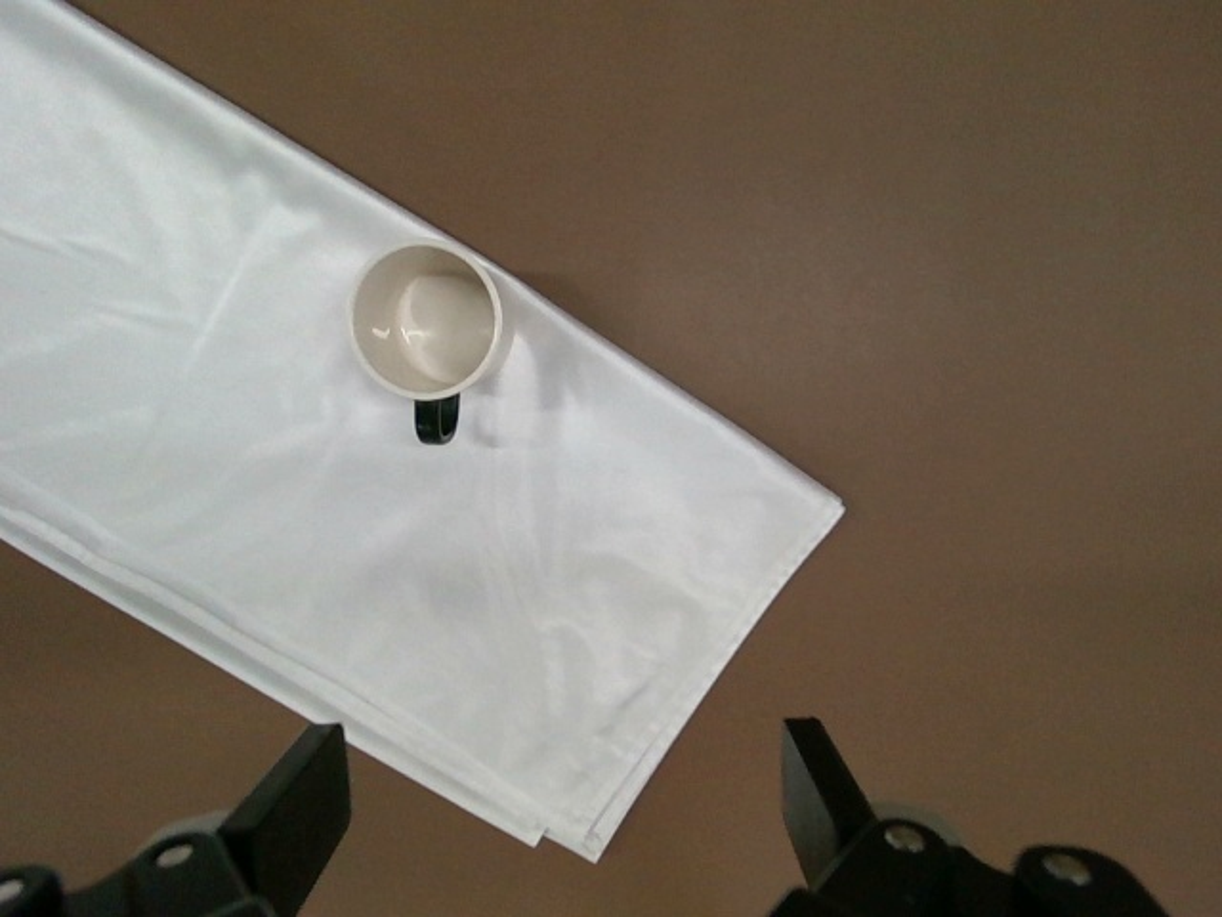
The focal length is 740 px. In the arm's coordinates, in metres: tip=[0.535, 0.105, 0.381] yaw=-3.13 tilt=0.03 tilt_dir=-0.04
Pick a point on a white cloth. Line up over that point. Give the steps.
White cloth: at (516, 602)
Spot straight below the gripper: (610, 485)
Offset right in the image ≈ -0.070 m
Offset up in the image ≈ -0.086 m
Image right, in the arm's axes = (cos(yaw), sin(yaw)) = (cos(-3.13), sin(-3.13)) = (-1.000, -0.012)
Image up, in the arm's axes = (-sin(yaw), cos(yaw)) = (0.012, -1.000)
Move = offset right · image right + offset up · image up = -0.070 · (-1.000, -0.012) + (-0.086) · (0.012, -1.000) = (0.069, 0.087) m
Target = tip + move = (0.535, 0.105) + (0.069, 0.087) = (0.604, 0.192) m
Distance to move = √(0.069² + 0.087²) = 0.111 m
Lined up before the move (within 0.02 m)? 0.111 ≥ 0.02, so no
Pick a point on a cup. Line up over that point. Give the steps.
Cup: at (426, 319)
Spot straight below the gripper: (610, 485)
Offset right in the image ≈ -0.127 m
Offset up in the image ≈ 0.119 m
Image right, in the arm's axes = (cos(yaw), sin(yaw)) = (cos(-3.13), sin(-3.13)) = (-1.000, -0.012)
Image up, in the arm's axes = (-sin(yaw), cos(yaw)) = (0.012, -1.000)
Move = offset right · image right + offset up · image up = -0.127 · (-1.000, -0.012) + 0.119 · (0.012, -1.000) = (0.128, -0.117) m
Target = tip + move = (0.535, 0.105) + (0.128, -0.117) = (0.663, -0.012) m
Distance to move = √(0.128² + (-0.117)²) = 0.173 m
Lined up before the move (within 0.02 m)? 0.173 ≥ 0.02, so no
